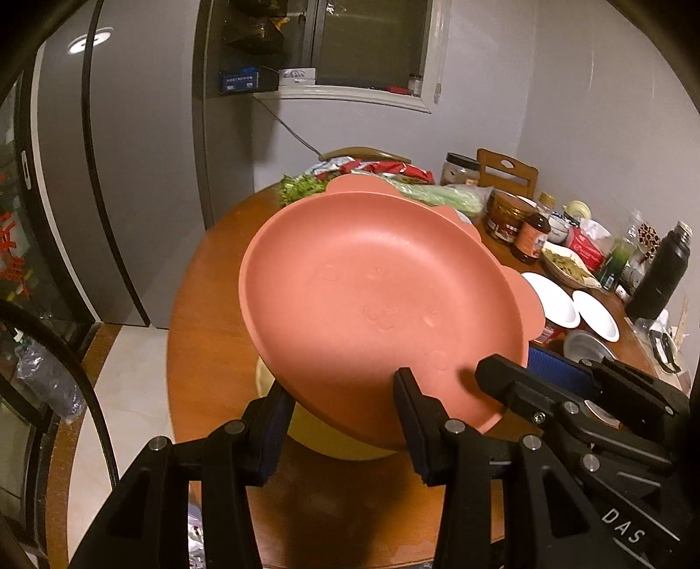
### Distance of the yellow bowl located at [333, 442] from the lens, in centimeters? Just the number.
18.6

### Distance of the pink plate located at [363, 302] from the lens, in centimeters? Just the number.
14.6

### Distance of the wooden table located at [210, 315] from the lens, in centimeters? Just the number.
27.7

